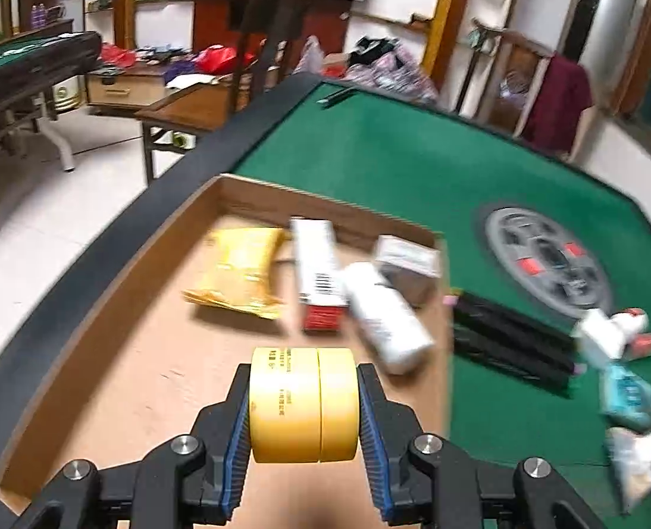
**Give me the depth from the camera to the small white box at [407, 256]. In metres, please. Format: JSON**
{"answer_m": 0.275}

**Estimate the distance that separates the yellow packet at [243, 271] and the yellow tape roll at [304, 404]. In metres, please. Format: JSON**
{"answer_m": 0.166}

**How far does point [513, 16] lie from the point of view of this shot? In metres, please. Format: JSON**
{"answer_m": 1.576}

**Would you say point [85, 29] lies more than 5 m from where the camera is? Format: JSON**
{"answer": false}

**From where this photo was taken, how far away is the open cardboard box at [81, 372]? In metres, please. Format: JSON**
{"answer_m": 0.173}

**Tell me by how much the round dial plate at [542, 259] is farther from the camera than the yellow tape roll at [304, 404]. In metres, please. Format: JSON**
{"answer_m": 0.282}

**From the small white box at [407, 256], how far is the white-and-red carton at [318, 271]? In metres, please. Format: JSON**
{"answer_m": 0.072}

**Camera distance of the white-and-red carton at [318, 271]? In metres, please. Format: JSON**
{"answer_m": 0.252}

